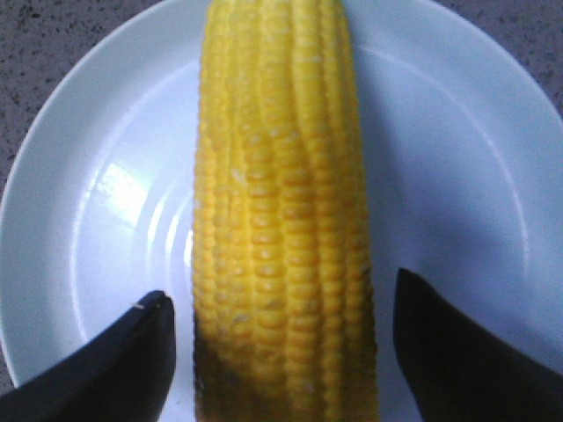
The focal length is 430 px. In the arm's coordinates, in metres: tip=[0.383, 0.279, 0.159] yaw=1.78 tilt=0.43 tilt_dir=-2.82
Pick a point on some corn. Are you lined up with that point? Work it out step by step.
Corn: at (284, 305)
Spot straight below the gripper: (289, 319)
Error right in the picture ~ -0.001 m
Error up in the picture ~ 0.006 m
Picture right, in the arm's axes = (cos(yaw), sin(yaw)) = (cos(1.78), sin(1.78)) = (-0.208, 0.978)
Picture up, in the arm's axes = (-sin(yaw), cos(yaw)) = (-0.978, -0.208)
Move = error right * picture right + error up * picture up = -0.001 * (-0.208, 0.978) + 0.006 * (-0.978, -0.208) = (-0.006, -0.002) m
New position = tip + move = (0.383, 0.279) + (-0.006, -0.002) = (0.377, 0.277) m
Distance to move = sqrt((-0.006)**2 + (-0.002)**2) = 0.006 m
Lined up (within 0.02 m)? 0.006 < 0.02, so yes
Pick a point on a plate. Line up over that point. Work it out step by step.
Plate: at (464, 134)
Spot straight below the gripper: (289, 319)
Error right in the picture ~ 0.059 m
Error up in the picture ~ 0.055 m
Picture right, in the arm's axes = (cos(yaw), sin(yaw)) = (cos(1.78), sin(1.78)) = (-0.208, 0.978)
Picture up, in the arm's axes = (-sin(yaw), cos(yaw)) = (-0.978, -0.208)
Move = error right * picture right + error up * picture up = 0.059 * (-0.208, 0.978) + 0.055 * (-0.978, -0.208) = (-0.066, 0.046) m
New position = tip + move = (0.383, 0.279) + (-0.066, 0.046) = (0.317, 0.325) m
Distance to move = sqrt((-0.066)**2 + 0.046**2) = 0.080 m
Lined up to begin with (within 0.02 m)? 0.080 >= 0.02, so no
